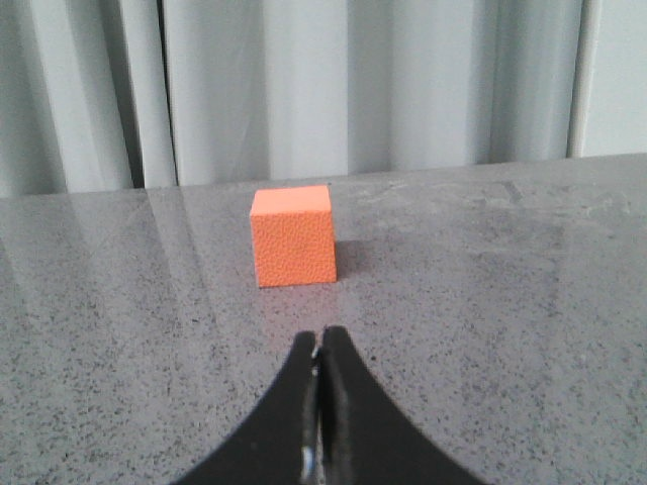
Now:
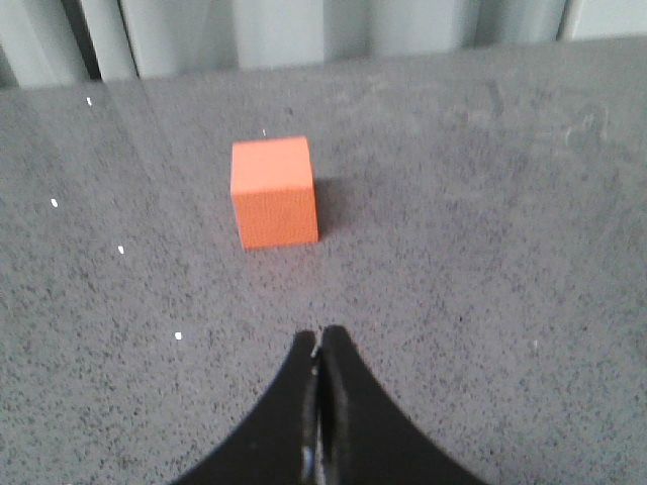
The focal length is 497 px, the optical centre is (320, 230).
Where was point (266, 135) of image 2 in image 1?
hidden
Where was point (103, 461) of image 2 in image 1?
[68, 454]
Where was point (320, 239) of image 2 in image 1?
[338, 280]
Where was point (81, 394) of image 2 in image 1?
[60, 396]
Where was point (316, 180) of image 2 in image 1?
[336, 240]
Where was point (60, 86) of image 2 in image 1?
[105, 191]
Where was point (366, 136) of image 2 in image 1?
[386, 215]
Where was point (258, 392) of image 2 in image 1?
[259, 395]
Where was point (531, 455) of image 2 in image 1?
[594, 455]
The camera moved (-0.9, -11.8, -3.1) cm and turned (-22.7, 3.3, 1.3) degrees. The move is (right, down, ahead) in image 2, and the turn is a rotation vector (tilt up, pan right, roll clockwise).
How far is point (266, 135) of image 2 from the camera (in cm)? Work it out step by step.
Same point in image 1: hidden, so can't triangulate
Depth: about 50.6 cm
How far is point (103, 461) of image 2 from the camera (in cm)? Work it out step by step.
Same point in image 1: (68, 454)
Lens distortion: small
Corrected for the turn = (68, 454) rotated by (22.7, -3.3, -1.3) degrees = (59, 252)
Disparity in y = 252 - 461 = -209 px
Pixels from centre = 252 - 230 = 22 px
Depth = (focal length * move down - pixels from centre * move ahead) / disparity = (497 * (-11.8) - 22 * (-3.1)) / (-209) = (-5864.6 - (-68.2)) / (-209) = -5796.4 / (-209) = 27.7 cm
